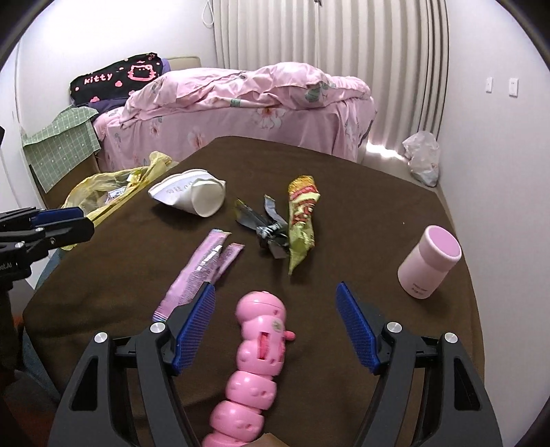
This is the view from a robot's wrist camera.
The pink caterpillar toy at (257, 354) or the crumpled grey foil wrapper at (267, 227): which one is farther away from the camera? Format: JSON
Answer: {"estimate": "crumpled grey foil wrapper"}
camera to the spot at (194, 212) distance pls
Use cm. Format: JSON
Answer: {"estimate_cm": 24.3}
The yellow trash bag at (109, 193) is it farther from camera than the spot at (282, 60)? Format: JSON
Answer: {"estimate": false}
How much further from the lens than the pink sachet at (199, 272) is the crushed white paper cup at (192, 196)? Use cm. Format: JSON
Answer: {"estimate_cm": 5.8}
Distance of the yellow-green snack wrapper at (302, 224) from the lens? Use cm. Format: JSON
Answer: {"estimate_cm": 20.3}
Which has the lower depth value, the pink cylindrical container at (429, 265) or the spot at (250, 114)? Format: JSON
Answer: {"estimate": "pink cylindrical container at (429, 265)"}
Which of these two is further from the camera: the spot at (194, 272), the spot at (308, 204)? Format: JSON
Answer: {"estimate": "spot at (308, 204)"}
